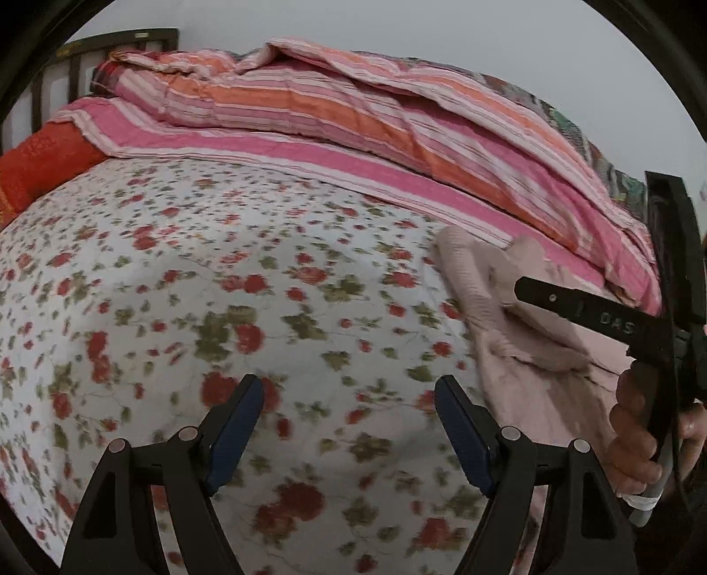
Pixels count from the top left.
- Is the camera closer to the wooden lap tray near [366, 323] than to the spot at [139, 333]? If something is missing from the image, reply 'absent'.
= absent
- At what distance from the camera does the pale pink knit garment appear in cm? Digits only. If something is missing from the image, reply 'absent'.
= 17.3
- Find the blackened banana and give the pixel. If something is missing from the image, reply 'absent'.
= absent
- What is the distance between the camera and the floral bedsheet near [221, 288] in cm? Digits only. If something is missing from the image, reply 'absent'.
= 16.4
